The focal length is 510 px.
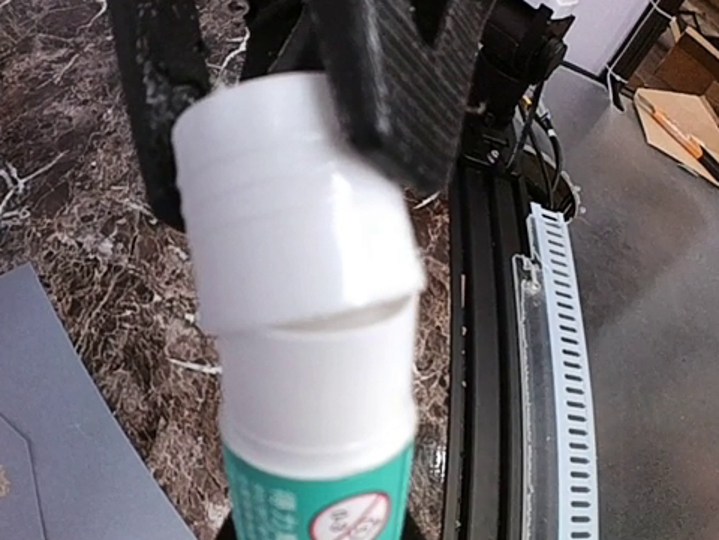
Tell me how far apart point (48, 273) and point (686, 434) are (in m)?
0.52

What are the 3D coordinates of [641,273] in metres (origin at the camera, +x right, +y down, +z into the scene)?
(0.289, 0.006, 0.473)

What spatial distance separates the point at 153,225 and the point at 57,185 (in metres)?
0.08

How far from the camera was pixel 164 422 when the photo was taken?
267mm

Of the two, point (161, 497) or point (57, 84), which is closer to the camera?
point (161, 497)

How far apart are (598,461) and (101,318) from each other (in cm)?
35.9

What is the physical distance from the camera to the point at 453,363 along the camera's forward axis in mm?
348

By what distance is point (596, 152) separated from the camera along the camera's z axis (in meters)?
0.57

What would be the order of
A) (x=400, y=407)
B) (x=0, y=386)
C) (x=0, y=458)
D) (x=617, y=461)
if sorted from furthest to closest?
(x=617, y=461) → (x=0, y=386) → (x=0, y=458) → (x=400, y=407)

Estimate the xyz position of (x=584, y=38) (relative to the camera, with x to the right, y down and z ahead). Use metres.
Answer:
(0.337, -0.331, 0.653)

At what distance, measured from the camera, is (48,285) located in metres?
0.28

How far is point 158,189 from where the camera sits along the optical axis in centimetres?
5.6

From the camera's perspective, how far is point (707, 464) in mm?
372

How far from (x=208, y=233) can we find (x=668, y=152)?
30.38 inches

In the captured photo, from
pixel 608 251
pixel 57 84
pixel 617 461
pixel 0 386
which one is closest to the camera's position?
pixel 0 386

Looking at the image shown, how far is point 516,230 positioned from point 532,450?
197mm

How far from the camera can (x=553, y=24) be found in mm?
393

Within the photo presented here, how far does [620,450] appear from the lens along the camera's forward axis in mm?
352

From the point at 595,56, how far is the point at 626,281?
0.40 metres

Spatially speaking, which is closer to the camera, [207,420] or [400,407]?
[400,407]

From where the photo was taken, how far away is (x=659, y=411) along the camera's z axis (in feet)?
1.26

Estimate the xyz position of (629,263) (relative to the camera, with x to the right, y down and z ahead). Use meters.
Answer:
(0.274, -0.005, 0.473)
